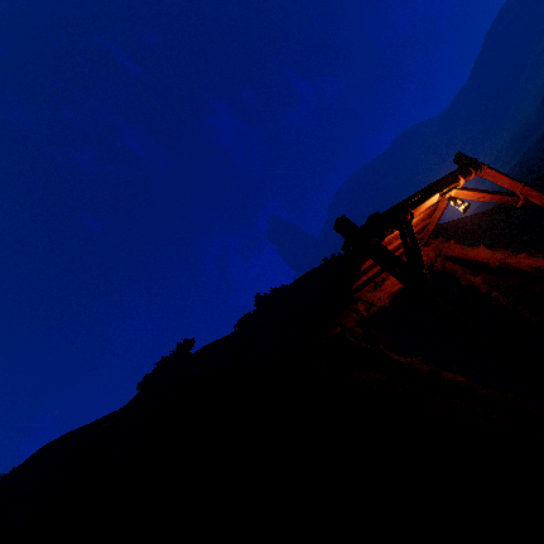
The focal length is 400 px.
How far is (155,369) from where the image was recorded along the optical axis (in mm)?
9940

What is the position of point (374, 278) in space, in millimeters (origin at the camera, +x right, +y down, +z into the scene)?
(2318, 123, 8773)

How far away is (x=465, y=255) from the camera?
386 inches

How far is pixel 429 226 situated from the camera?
384 inches

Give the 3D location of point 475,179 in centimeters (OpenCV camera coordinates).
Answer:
(3934, -1772, 7429)

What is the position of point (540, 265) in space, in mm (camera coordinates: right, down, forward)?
(6085, -154, 8674)

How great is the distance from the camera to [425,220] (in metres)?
9.58

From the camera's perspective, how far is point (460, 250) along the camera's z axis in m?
9.90

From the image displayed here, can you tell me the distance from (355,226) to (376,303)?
2646 mm

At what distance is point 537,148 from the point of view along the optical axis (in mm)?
35605

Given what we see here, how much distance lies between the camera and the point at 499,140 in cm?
7426

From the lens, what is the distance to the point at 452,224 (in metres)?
13.3

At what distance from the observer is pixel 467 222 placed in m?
13.0

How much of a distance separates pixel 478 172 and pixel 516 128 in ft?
204
